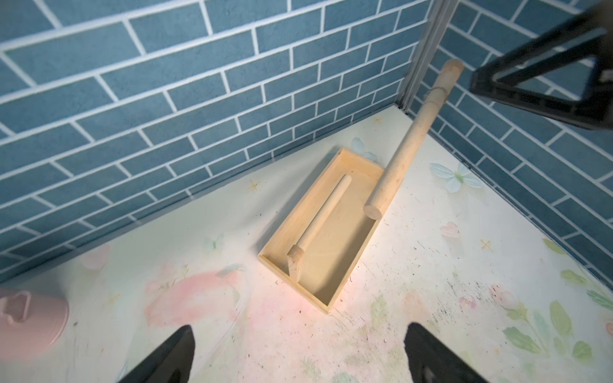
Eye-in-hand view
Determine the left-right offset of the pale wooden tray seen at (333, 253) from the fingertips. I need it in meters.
0.065 right

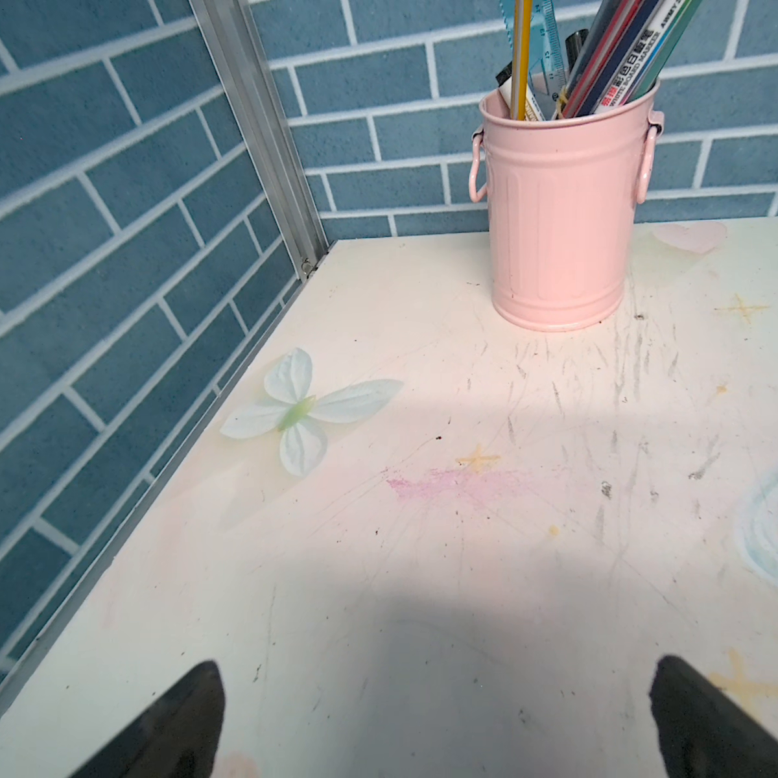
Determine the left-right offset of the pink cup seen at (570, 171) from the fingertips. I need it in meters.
0.068 right

